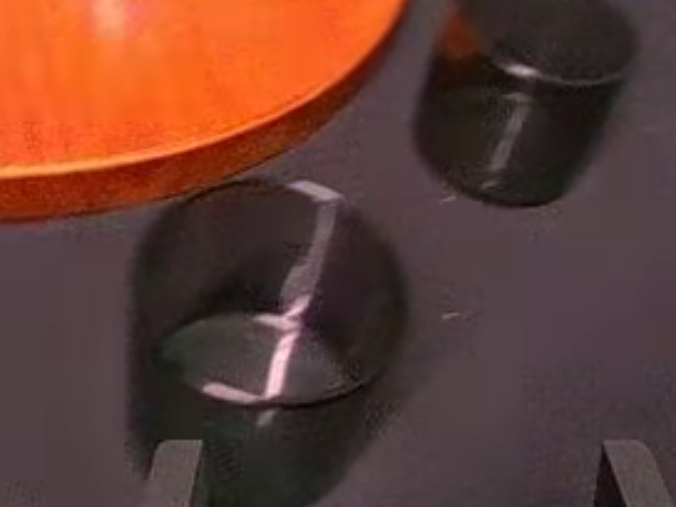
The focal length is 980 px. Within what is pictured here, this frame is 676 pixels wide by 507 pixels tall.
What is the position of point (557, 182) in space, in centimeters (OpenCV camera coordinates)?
(7.5, -2.4, 32.9)

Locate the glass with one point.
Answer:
(262, 336)

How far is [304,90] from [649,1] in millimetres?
188

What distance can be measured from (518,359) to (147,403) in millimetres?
117

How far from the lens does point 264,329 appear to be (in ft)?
0.93

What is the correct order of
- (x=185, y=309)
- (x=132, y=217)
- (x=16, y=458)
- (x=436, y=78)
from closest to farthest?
(x=16, y=458)
(x=185, y=309)
(x=132, y=217)
(x=436, y=78)

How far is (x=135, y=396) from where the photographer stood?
0.24m

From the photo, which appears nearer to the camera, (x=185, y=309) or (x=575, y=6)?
(x=185, y=309)

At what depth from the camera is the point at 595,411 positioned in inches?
11.37

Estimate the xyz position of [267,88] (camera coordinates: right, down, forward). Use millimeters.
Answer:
(-25, -59, 347)

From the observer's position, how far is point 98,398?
263mm

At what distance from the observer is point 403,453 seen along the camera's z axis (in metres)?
0.27

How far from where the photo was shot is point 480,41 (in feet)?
0.99

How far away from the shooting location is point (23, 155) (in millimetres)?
307

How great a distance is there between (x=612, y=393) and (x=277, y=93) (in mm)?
153

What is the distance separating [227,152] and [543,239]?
0.359 feet

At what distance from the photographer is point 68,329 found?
10.81 inches

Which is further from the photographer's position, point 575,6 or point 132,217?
point 575,6
